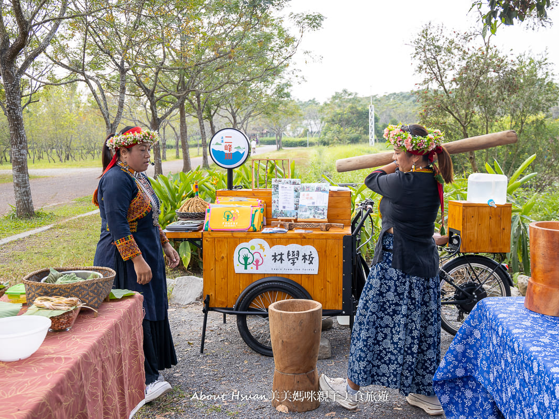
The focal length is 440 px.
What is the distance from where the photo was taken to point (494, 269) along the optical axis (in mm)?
3972

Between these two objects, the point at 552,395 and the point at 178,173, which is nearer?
the point at 552,395

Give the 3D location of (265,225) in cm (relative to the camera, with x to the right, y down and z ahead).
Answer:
(-12, 14, 383)

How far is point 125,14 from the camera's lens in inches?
538

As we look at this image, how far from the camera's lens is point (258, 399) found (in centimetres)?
318

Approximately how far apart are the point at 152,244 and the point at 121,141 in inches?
28.8

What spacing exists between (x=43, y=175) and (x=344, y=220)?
96.6 feet

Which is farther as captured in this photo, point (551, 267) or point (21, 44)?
point (21, 44)

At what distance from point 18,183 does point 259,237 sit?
926 cm

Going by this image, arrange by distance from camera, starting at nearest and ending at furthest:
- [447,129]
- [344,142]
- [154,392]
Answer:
[154,392] → [447,129] → [344,142]

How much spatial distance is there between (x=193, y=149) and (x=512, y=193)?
251ft

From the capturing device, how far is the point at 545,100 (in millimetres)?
11092

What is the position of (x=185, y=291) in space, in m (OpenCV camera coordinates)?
(-1.20, 1.05, 5.61)

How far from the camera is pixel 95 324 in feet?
5.96

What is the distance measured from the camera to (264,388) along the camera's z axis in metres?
3.32

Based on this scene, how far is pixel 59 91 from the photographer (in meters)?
35.2

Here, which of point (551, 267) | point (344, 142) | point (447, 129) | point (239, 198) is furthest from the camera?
point (344, 142)

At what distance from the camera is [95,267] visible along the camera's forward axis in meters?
2.13

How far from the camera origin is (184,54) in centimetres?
1484

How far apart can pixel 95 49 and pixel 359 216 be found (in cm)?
1418

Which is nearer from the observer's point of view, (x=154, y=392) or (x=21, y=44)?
(x=154, y=392)

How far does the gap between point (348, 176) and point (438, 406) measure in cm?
1360

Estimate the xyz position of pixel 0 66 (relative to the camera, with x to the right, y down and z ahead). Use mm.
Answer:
(-6230, -3194, 9939)
